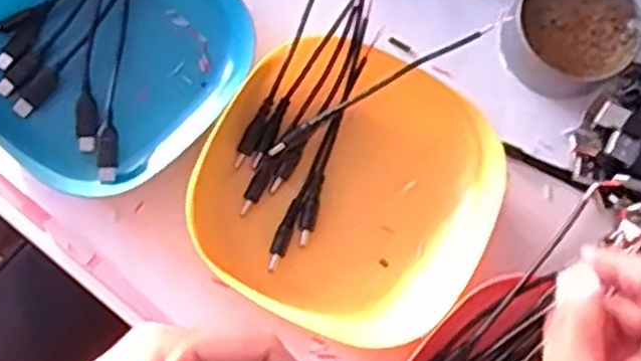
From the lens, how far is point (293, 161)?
0.397m

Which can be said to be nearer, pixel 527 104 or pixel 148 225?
pixel 148 225

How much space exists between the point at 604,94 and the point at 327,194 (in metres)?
0.154

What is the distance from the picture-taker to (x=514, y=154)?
42.4 cm

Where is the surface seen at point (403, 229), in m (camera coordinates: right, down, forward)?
(0.042, 0.025, 0.403)

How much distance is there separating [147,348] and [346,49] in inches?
7.52

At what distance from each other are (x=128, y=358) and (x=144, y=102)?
0.167m

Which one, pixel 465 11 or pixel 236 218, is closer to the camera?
pixel 236 218

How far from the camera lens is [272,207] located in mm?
395

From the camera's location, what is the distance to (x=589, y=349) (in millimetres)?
306

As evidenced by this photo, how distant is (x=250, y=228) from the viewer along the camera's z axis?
1.284ft

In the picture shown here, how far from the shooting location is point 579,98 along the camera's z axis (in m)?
0.427

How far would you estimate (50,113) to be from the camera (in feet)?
1.286

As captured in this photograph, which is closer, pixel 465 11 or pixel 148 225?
pixel 148 225

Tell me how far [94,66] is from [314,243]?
149 millimetres

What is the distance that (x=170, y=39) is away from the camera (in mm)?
411

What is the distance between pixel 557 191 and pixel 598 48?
8.0 centimetres

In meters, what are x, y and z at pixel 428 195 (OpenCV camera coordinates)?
(0.055, 0.008, 0.406)

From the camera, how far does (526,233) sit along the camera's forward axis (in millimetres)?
418

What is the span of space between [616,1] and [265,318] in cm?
24.8

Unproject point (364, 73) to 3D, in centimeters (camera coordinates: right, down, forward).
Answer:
(2.2, -5.4, 39.8)
